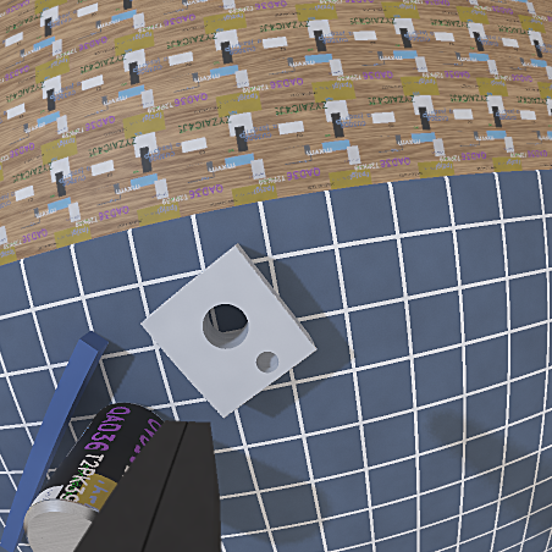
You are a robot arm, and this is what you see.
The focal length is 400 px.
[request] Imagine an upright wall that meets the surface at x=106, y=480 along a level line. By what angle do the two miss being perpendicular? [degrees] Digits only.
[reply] 90
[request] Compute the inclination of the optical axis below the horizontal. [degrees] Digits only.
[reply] 82
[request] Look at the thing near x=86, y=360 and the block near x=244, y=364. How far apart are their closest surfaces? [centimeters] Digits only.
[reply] 4.0
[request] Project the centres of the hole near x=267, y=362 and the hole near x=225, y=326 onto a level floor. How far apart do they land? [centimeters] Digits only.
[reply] 3.2
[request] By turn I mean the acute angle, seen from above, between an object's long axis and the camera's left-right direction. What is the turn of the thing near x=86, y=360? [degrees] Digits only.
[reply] 56
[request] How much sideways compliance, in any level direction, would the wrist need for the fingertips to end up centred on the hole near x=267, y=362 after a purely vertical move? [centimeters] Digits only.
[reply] 3.2
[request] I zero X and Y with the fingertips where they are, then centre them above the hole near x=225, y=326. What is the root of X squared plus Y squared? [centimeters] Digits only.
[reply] 0.7
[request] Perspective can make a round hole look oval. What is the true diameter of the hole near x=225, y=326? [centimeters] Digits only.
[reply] 2.7
